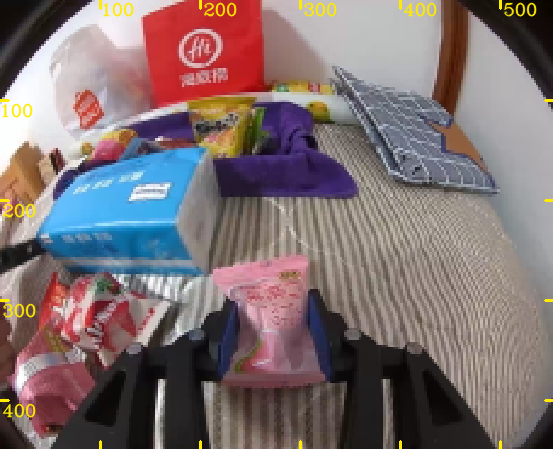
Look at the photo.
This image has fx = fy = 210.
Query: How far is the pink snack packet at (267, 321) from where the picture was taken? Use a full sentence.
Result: The range from the camera to the pink snack packet at (267, 321) is 0.10 metres.
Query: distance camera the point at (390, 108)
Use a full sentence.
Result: The point at (390, 108) appears at a camera distance of 0.29 metres.
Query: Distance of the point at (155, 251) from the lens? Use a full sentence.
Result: In camera coordinates, the point at (155, 251) has a depth of 0.11 metres.
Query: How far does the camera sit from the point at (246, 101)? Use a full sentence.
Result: Looking through the camera, the point at (246, 101) is about 0.18 metres away.
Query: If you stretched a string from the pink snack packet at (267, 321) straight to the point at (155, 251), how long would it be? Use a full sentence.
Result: The Euclidean distance from the pink snack packet at (267, 321) to the point at (155, 251) measures 0.08 metres.
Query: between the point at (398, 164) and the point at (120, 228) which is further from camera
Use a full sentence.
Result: Comparing how far the point at (398, 164) and the point at (120, 228) are from the camera, the farther is the point at (398, 164).
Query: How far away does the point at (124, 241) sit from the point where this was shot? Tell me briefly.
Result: The depth of the point at (124, 241) is 0.10 metres.
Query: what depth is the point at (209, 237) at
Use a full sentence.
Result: The z-distance from the camera to the point at (209, 237) is 0.15 metres.
